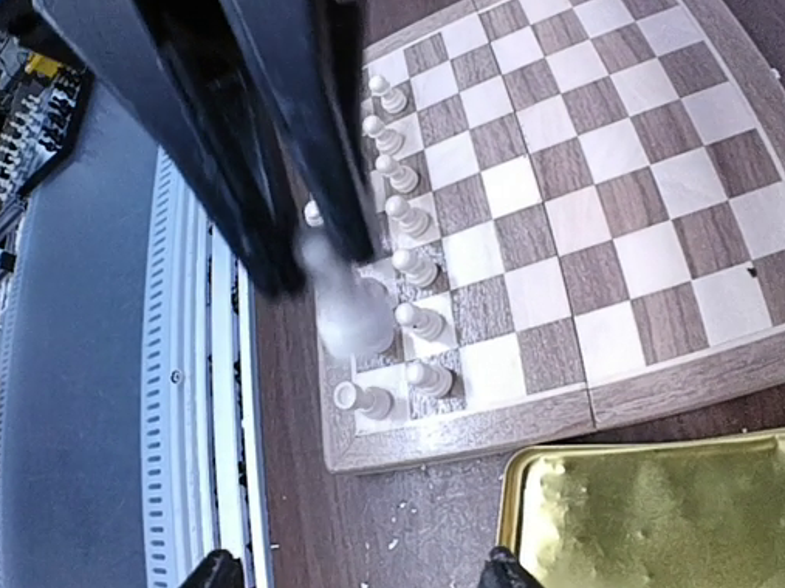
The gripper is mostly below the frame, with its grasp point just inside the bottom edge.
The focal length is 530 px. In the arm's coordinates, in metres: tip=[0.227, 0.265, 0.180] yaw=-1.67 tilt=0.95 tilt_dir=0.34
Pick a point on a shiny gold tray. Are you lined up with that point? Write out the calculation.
Shiny gold tray: pixel (688, 553)
Spot straight below the gripper: (538, 525)
Offset right in the picture ≈ 0.071 m
Offset up in the picture ≈ -0.022 m
Picture right, in the arm's axes = (cos(yaw), sin(yaw)) = (cos(-1.67), sin(-1.67)) = (-0.099, -0.995)
Picture up, in the arm's axes = (-sin(yaw), cos(yaw)) = (0.995, -0.099)
Move = offset right * picture right + offset up * picture up = 0.071 * (-0.099, -0.995) + (-0.022) * (0.995, -0.099) = (-0.029, -0.068) m
Target = tip + move = (0.227, 0.265) + (-0.029, -0.068) = (0.198, 0.197) m
Distance to move = sqrt((-0.029)^2 + (-0.068)^2) = 0.074 m
Lined up (within 0.02 m)? 0.074 >= 0.02, so no
